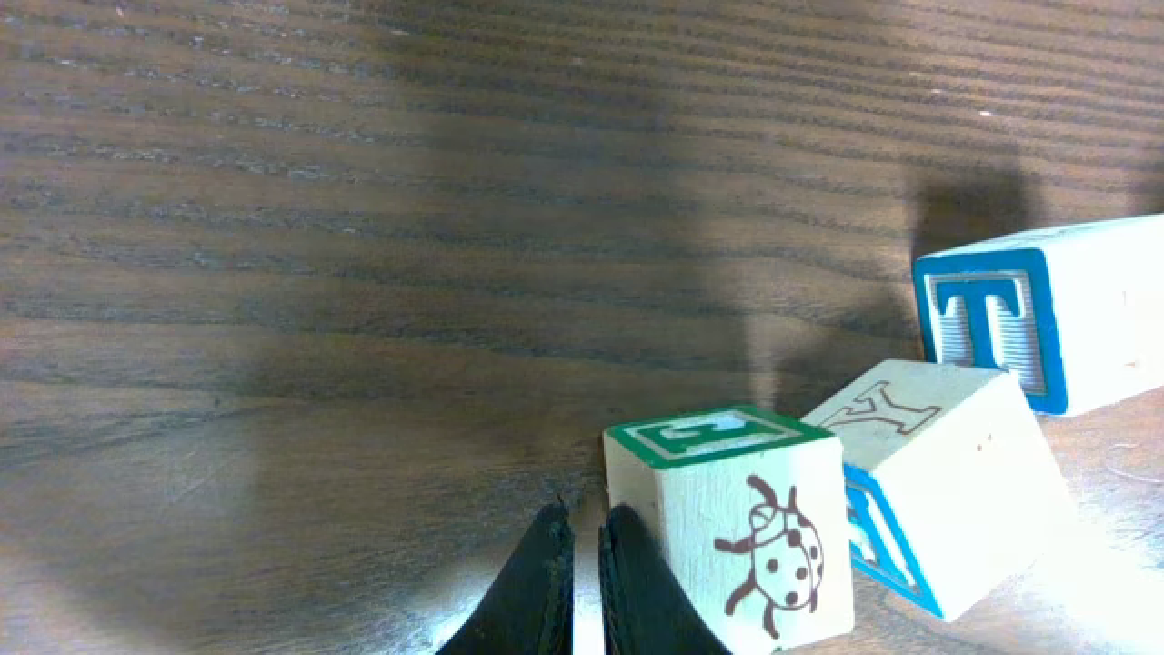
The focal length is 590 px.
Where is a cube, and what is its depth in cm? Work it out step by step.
Position in the image: (959, 501)
Opposite edges: (885, 363), (990, 588)
Span in the image = √((990 - 885)² + (588 - 363)²) = 248 px
True span ≈ 4.2 cm
Depth = focal length · true span / span in the image = 590 · 4.2 / 248 = 10.0 cm
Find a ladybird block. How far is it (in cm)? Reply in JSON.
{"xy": [724, 473], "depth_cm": 8.2}
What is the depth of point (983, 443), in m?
0.093
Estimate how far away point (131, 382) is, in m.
0.091
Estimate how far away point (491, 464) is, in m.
0.105
